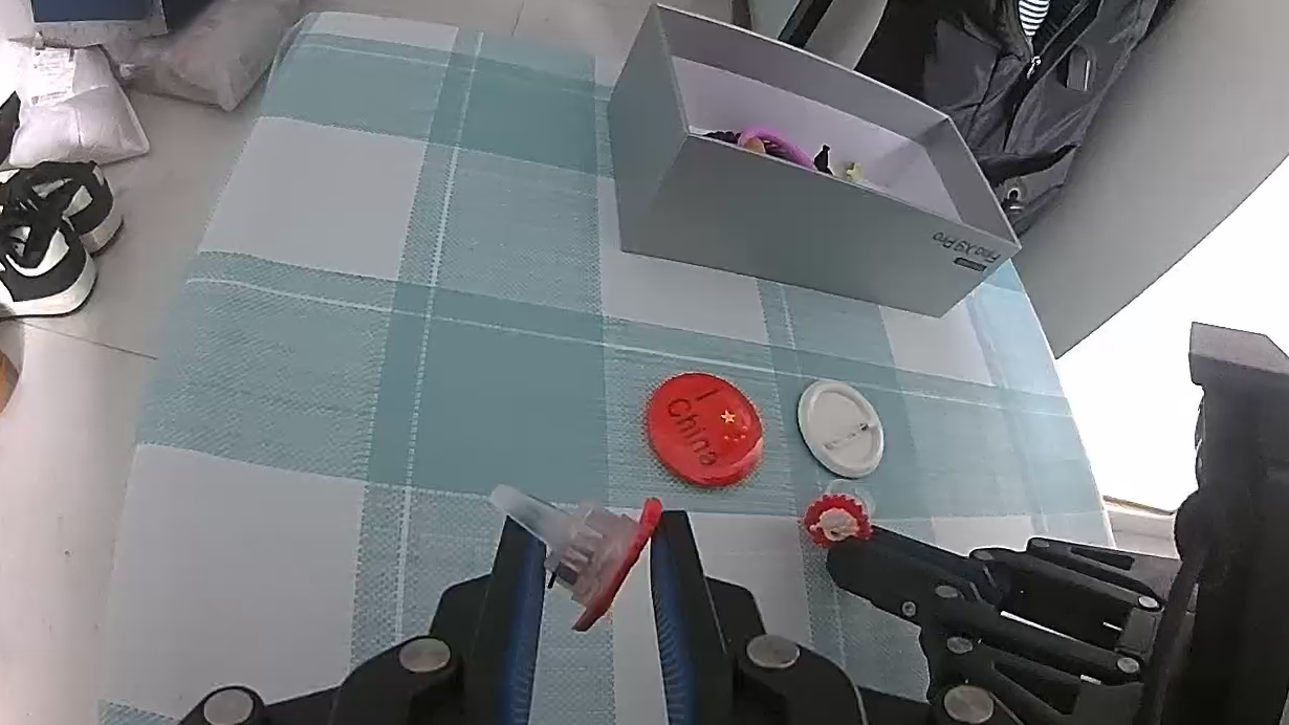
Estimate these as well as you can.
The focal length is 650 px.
Is the 6 centimeters finger gap wide enough to fit the red disc @ (701,423)?
Yes

Keeping the grey cardboard box @ (911,239) where it is, which way must the red disc @ (701,423) be moved to reach it, right or left?
Right

which way does the black bag @ (1051,50) need to move to get to the red disc @ (701,423)? left or right?
Left

Which vertical direction in the frame gets the red disc @ (701,423) over to the black bag @ (1051,50)?
Up

